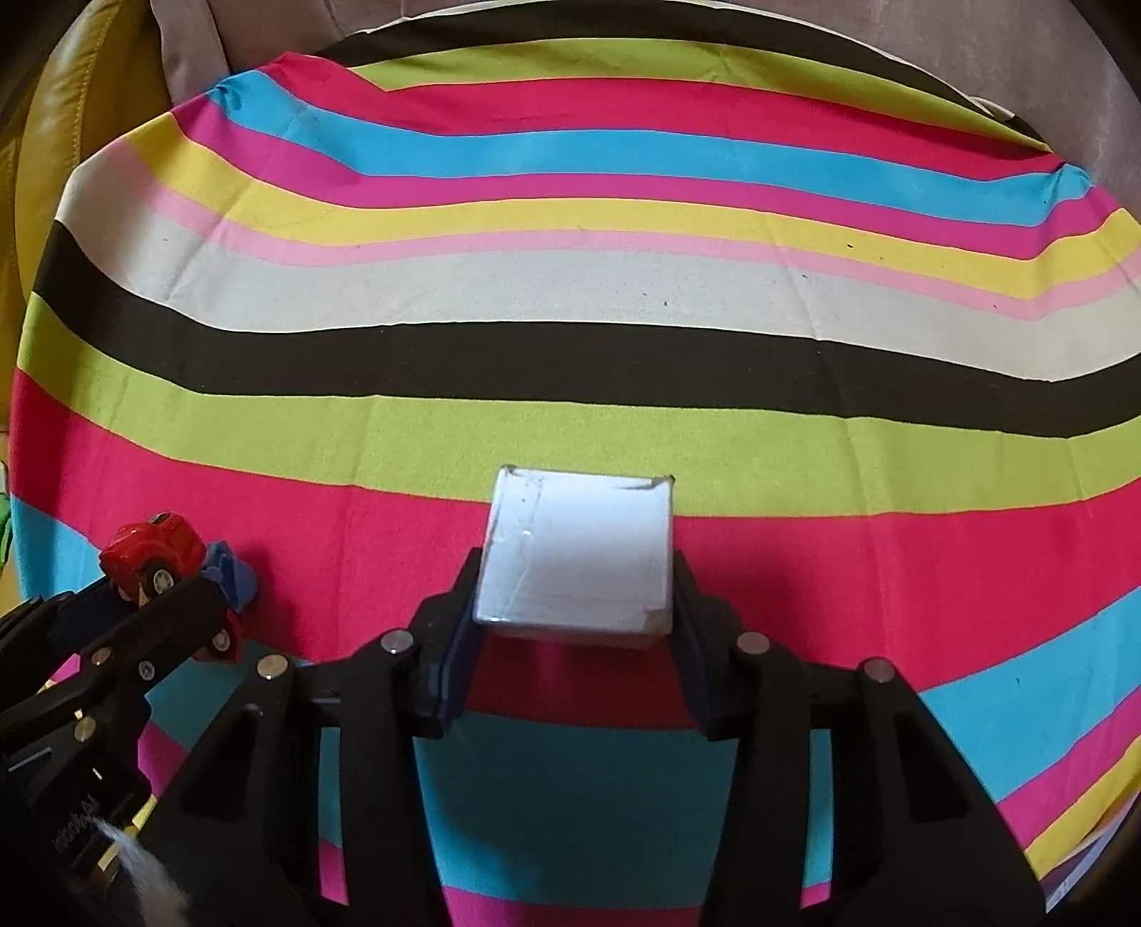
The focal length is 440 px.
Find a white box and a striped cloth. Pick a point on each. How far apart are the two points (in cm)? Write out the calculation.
White box: pixel (576, 565), depth: about 9.5 cm
Striped cloth: pixel (734, 252), depth: about 21.3 cm
Difference across the image: about 15.7 cm
Depth difference = 21.3 - 9.5 = 11.8 cm
Straight-line distance = sqrt(difference across the image^2 + depth difference^2) = sqrt(15.7^2 + 11.8^2) = 19.6 cm
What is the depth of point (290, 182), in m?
0.240
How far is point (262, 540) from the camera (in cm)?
13.7
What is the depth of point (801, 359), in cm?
17.0
